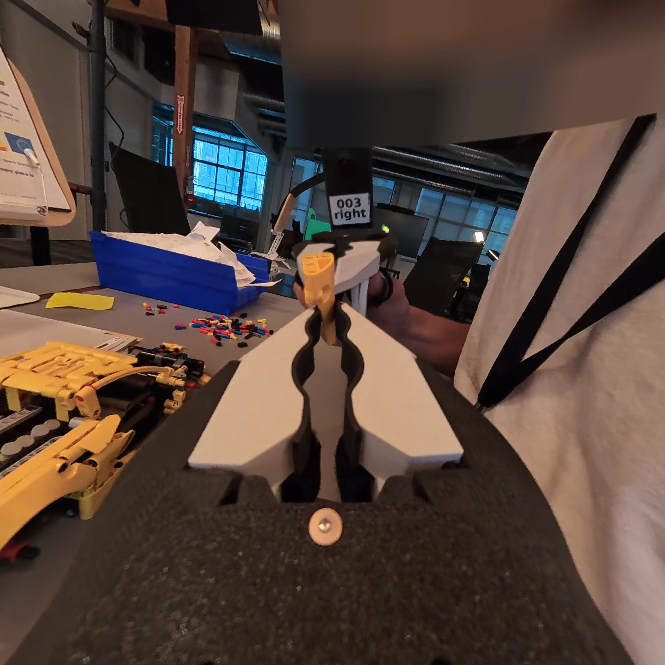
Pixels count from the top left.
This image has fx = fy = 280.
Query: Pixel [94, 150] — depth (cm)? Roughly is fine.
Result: about 65cm
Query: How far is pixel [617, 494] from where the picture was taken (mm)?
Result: about 141mm
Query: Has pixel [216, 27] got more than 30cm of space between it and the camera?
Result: yes
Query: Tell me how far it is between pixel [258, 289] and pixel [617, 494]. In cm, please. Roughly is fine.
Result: about 62cm
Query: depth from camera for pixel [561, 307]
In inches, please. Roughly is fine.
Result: about 8in
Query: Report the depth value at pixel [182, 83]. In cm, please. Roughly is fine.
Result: about 355cm
